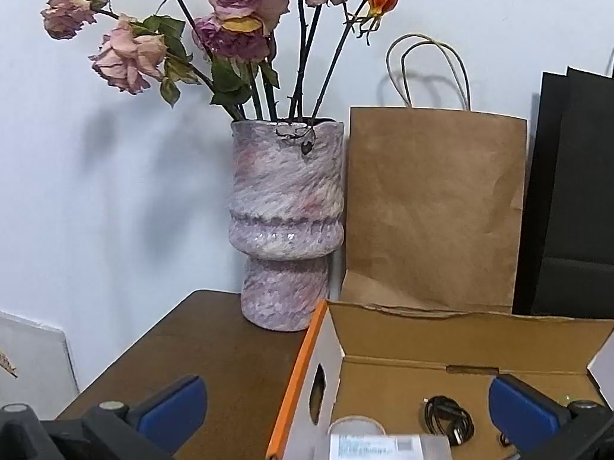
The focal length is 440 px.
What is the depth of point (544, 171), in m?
0.441
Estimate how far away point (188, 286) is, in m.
0.654
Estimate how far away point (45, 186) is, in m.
0.644
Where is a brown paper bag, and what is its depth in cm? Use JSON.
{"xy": [435, 179], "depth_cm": 47.9}
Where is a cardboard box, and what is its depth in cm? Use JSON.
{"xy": [369, 361], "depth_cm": 45.8}
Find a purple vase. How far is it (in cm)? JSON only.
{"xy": [286, 206], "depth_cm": 44.9}
